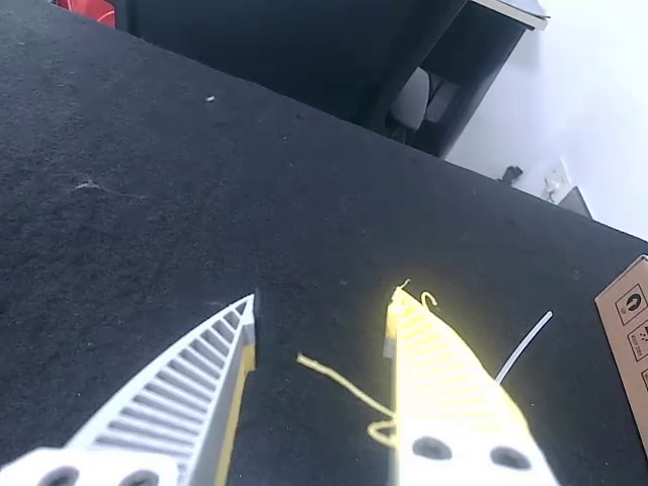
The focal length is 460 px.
Query: Please report the distance between the lens and the spot at 598,285. Measure in centimetres.
Result: about 39.8 cm
Query: Is the spot at 152,27 less than 80 cm from the camera? (Y/N)
Result: Y
Query: Check whether the distance from the camera to the spot at 259,52 is below 29 cm. (Y/N)
Result: N
Query: Tell me if the spot at 639,425 is nearer to the camera than 48 cm. (Y/N)
Result: Y
Query: Which object, the spot at 536,81 or the spot at 231,156, has more distance to the camera?
Result: the spot at 536,81
Query: If I'm looking through this camera, how far away is the spot at 247,29? Measure in centimetres.
Result: about 58.9 cm
